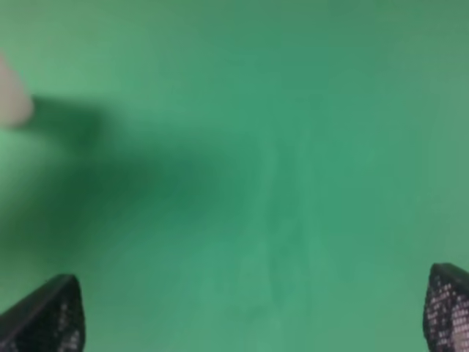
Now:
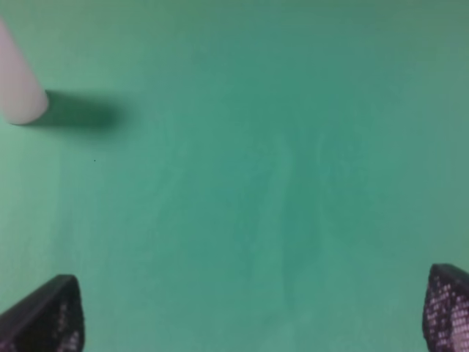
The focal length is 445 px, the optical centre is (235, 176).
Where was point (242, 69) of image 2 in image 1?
[225, 77]
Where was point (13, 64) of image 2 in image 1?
[1, 69]
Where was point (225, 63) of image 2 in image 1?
[209, 71]
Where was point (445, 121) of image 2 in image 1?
[418, 130]
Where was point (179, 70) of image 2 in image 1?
[164, 77]
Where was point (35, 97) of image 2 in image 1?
[22, 101]
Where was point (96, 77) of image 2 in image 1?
[82, 82]
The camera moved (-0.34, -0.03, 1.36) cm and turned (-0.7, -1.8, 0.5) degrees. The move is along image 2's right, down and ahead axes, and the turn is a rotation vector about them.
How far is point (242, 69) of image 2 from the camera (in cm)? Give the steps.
In image 1: (225, 77)
Lens distortion: small
Corrected for the turn = (225, 77) rotated by (0.7, 1.8, -0.5) degrees = (238, 71)
Disparity in x = 238 - 242 = -4 px, too small to triangulate
Depth ≈ 48.5 cm
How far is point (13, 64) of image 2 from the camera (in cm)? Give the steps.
In image 1: (1, 69)
Lens distortion: small
Corrected for the turn = (1, 69) rotated by (0.7, 1.8, -0.5) degrees = (17, 67)
Disparity in x = 17 - 13 = 4 px, too small to triangulate
Depth ≈ 39.7 cm
